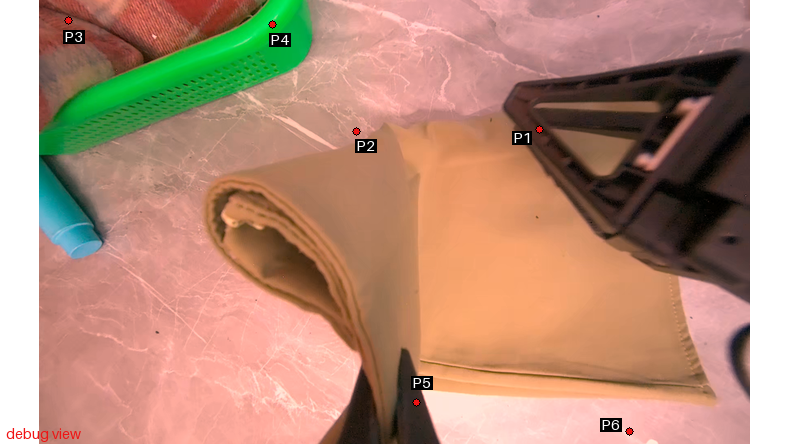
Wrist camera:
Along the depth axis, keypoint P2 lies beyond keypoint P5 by 18 cm.
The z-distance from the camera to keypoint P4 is 16 cm.
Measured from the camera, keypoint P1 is 14 cm away.
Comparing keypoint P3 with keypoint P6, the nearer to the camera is keypoint P3.
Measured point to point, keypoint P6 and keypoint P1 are 26 cm apart.
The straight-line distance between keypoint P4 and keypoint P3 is 16 cm.
